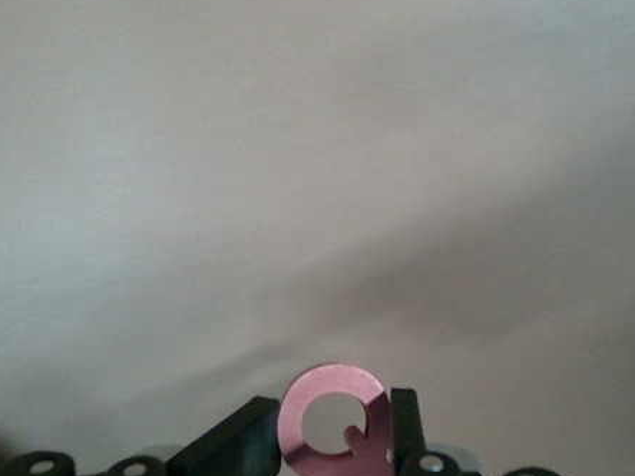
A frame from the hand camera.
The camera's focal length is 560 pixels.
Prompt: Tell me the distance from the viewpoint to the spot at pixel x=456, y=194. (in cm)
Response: ~21 centimetres

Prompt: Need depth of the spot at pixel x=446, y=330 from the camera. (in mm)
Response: ~219 millimetres

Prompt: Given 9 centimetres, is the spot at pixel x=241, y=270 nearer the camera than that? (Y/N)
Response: N

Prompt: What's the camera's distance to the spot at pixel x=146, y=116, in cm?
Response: ~21 centimetres

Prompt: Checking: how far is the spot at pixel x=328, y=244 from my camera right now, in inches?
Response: ~9 inches

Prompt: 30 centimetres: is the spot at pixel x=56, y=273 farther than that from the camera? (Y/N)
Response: N

